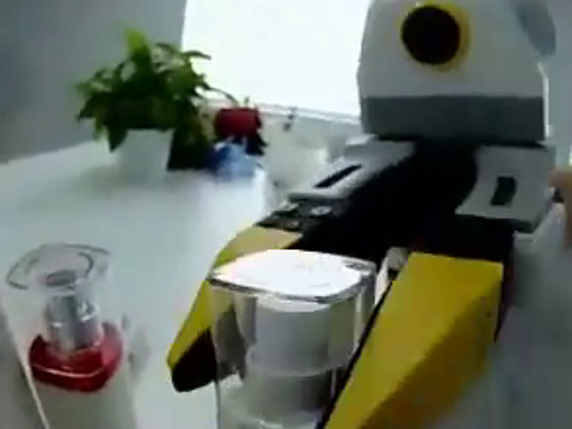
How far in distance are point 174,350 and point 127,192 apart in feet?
2.761

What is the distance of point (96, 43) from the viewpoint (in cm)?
226.5

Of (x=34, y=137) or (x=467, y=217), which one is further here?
(x=34, y=137)

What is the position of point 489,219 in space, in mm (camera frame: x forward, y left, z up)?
(95, -51, 0)

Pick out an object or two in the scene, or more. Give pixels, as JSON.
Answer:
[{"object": "red-collared clear-capped pump bottle", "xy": [77, 367]}]

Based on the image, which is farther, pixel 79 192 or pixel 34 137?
pixel 34 137

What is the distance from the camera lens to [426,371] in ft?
0.212

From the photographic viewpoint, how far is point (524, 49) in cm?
12.3

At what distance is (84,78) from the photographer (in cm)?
232.9

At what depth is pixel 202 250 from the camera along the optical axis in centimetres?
59.7

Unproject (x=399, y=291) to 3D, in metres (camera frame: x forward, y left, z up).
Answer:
(0.078, -0.022, -0.015)

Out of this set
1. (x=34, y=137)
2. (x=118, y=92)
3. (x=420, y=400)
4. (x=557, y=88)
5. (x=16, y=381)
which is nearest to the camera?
(x=420, y=400)

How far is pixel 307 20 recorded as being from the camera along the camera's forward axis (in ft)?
6.903

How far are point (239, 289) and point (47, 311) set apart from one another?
0.105 m

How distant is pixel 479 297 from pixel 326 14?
2309 mm

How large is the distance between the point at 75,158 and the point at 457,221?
1.329 metres

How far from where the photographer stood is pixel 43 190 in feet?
2.733

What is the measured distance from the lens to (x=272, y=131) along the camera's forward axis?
1.622 m
